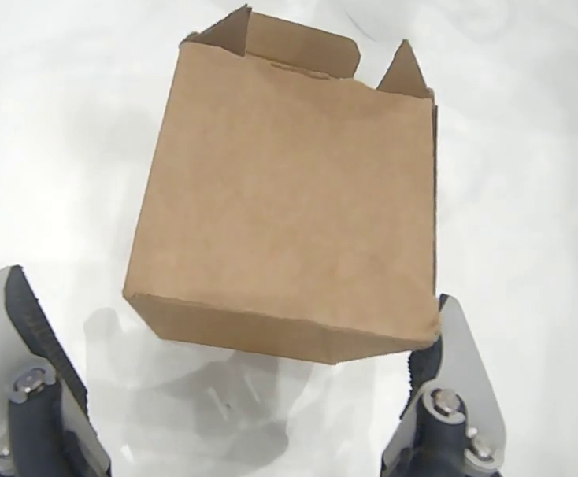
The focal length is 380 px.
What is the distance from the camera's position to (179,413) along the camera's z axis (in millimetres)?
146

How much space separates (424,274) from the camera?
0.347 ft

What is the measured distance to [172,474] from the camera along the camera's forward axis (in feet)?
0.449

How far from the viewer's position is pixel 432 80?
0.251 m

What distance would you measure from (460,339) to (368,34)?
214 mm

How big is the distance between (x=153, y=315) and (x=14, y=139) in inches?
5.53

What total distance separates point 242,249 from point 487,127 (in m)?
0.214

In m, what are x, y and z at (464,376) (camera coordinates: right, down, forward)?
(0.043, 0.034, 0.094)

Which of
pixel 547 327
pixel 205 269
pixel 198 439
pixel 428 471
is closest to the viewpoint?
pixel 428 471

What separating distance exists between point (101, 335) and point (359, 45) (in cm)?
22.3

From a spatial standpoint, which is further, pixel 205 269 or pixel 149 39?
pixel 149 39

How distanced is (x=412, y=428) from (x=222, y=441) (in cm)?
9.4

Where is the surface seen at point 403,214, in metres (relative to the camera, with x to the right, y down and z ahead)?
(0.032, -0.007, 0.111)

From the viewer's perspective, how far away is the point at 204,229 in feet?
0.312

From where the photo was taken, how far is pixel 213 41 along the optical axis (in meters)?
0.117

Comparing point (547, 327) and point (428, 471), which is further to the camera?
point (547, 327)

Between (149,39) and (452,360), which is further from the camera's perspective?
(149,39)

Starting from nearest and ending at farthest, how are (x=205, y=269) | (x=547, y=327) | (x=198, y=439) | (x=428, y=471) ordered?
(x=428, y=471)
(x=205, y=269)
(x=198, y=439)
(x=547, y=327)

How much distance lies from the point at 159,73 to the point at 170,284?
16.3cm

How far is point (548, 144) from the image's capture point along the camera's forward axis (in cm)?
25.6

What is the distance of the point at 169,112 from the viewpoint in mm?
108

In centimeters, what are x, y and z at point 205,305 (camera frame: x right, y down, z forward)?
(-2.0, 1.6, 8.6)

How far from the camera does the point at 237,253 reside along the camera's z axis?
0.094 m
